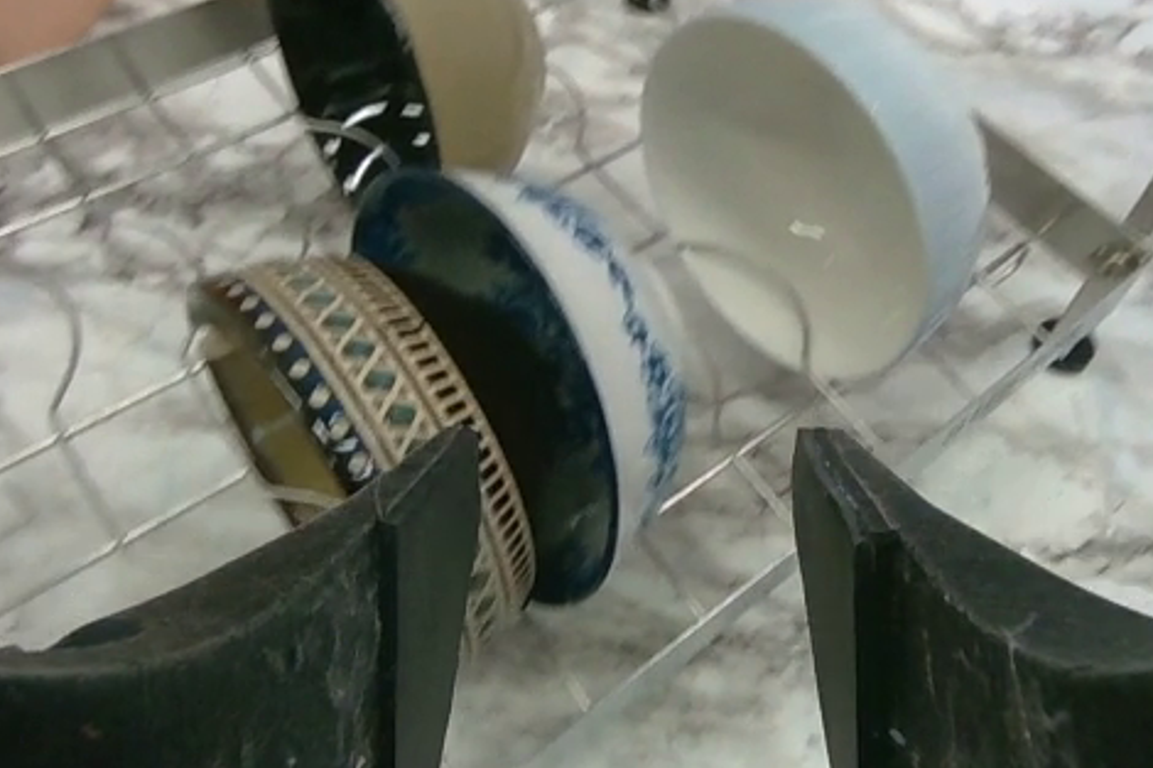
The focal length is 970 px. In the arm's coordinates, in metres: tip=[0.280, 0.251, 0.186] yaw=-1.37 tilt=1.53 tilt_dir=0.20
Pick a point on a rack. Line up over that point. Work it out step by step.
Rack: at (69, 185)
Where the gripper would land: (625, 736)
Error right in the image ≈ -0.228 m
Error up in the image ≈ 0.205 m
Image right, in the arm's axes = (cos(yaw), sin(yaw)) = (cos(-1.37), sin(-1.37)) = (0.199, -0.980)
Image up, in the arm's axes = (-sin(yaw), cos(yaw)) = (0.980, 0.199)
Move = error right × image right + error up × image up = -0.228 × (0.199, -0.980) + 0.205 × (0.980, 0.199) = (0.156, 0.264) m
Goal = tip + move = (0.280, 0.251) + (0.156, 0.264) = (0.436, 0.515) m
Length of the move = √(0.156² + 0.264²) = 0.307 m
Lined up to begin with (within 0.02 m)? 0.307 ≥ 0.02, so no
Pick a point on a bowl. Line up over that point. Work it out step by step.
Bowl: at (815, 163)
Where the gripper would land: (625, 736)
Error right in the image ≈ 0.049 m
Error up in the image ≈ 0.126 m
Image right, in the arm's axes = (cos(yaw), sin(yaw)) = (cos(-1.37), sin(-1.37)) = (0.199, -0.980)
Image up, in the arm's axes = (-sin(yaw), cos(yaw)) = (0.980, 0.199)
Move = error right × image right + error up × image up = 0.049 × (0.199, -0.980) + 0.126 × (0.980, 0.199) = (0.133, -0.023) m
Goal = tip + move = (0.280, 0.251) + (0.133, -0.023) = (0.413, 0.228) m
Length of the move = √(0.133² + (-0.023)²) = 0.135 m
Lined up to begin with (within 0.02 m)? 0.135 ≥ 0.02, so no
